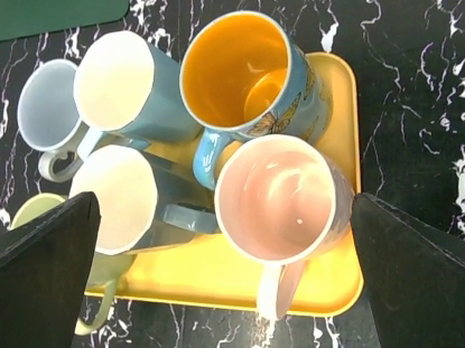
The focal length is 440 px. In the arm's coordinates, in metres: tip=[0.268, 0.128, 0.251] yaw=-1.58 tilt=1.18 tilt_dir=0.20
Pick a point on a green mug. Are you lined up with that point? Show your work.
Green mug: pixel (108, 269)
Where the gripper would land if lowered straight down: (331, 228)
Offset right in the image ~ -0.223 m
Offset up in the image ~ -0.027 m
Image right, in the arm's axes = (cos(yaw), sin(yaw)) = (cos(-1.58), sin(-1.58)) = (-0.009, -1.000)
Image up, in the arm's axes = (-sin(yaw), cos(yaw)) = (1.000, -0.009)
Move = offset right * image right + offset up * image up = -0.223 * (-0.009, -1.000) + (-0.027) * (1.000, -0.009) = (-0.025, 0.223) m
Target = tip + move = (0.268, 0.128) + (-0.025, 0.223) = (0.243, 0.351) m
Distance to move = sqrt((-0.025)**2 + 0.223**2) = 0.224 m
Lined up (within 0.02 m)? 0.224 >= 0.02, so no
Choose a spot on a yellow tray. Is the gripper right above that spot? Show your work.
Yellow tray: pixel (203, 272)
Where the gripper would land if lowered straight down: (331, 228)
Offset right in the image ~ -0.143 m
Offset up in the image ~ -0.030 m
Image right, in the arm's axes = (cos(yaw), sin(yaw)) = (cos(-1.58), sin(-1.58)) = (-0.009, -1.000)
Image up, in the arm's axes = (-sin(yaw), cos(yaw)) = (1.000, -0.009)
Move = offset right * image right + offset up * image up = -0.143 * (-0.009, -1.000) + (-0.030) * (1.000, -0.009) = (-0.029, 0.143) m
Target = tip + move = (0.268, 0.128) + (-0.029, 0.143) = (0.239, 0.271) m
Distance to move = sqrt((-0.029)**2 + 0.143**2) = 0.146 m
Lined up (within 0.02 m)? 0.146 >= 0.02, so no
